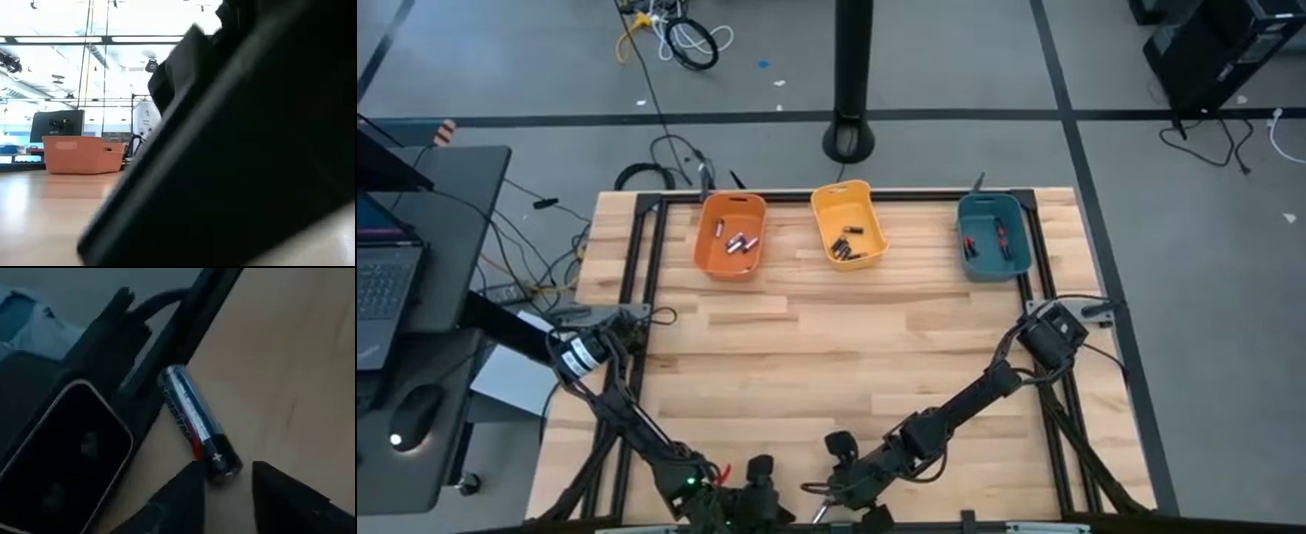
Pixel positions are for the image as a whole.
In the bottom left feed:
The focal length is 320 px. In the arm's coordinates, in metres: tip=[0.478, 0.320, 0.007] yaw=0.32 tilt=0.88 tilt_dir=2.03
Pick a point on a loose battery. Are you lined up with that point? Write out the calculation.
Loose battery: at (199, 424)
Going straight down, the gripper lands at: (225, 478)
Offset right in the image ≈ -0.009 m
Offset up in the image ≈ 0.020 m
Image right, in the arm's axes = (cos(yaw), sin(yaw)) = (cos(0.32), sin(0.32)) = (0.949, 0.315)
Image up, in the arm's axes = (-sin(yaw), cos(yaw)) = (-0.315, 0.949)
Move = offset right * image right + offset up * image up = -0.009 * (0.949, 0.315) + 0.020 * (-0.315, 0.949) = (-0.015, 0.016) m
New position = tip + move = (0.478, 0.320) + (-0.015, 0.016) = (0.463, 0.336) m
Distance to move = sqrt((-0.015)^2 + 0.016^2) = 0.022 m
Lined up (within 0.02 m)? 0.022 >= 0.02, so no
